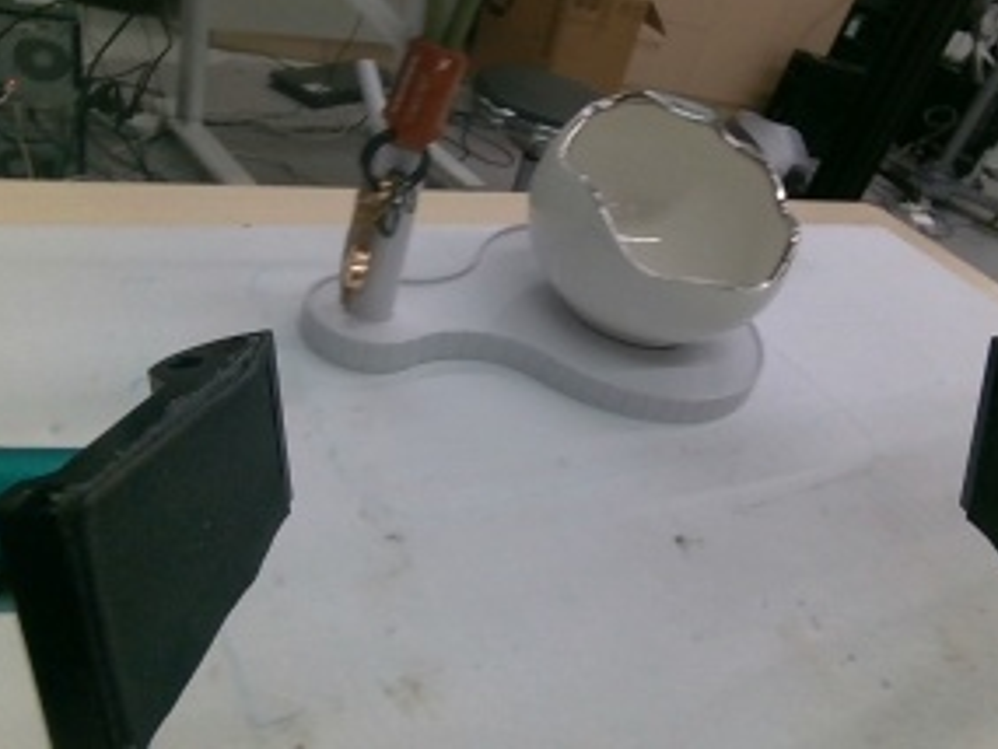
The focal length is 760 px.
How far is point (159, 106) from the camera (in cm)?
179.6
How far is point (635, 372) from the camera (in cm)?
36.5
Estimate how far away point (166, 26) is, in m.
2.37
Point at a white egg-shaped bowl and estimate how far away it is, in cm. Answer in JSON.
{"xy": [660, 218], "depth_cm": 43.3}
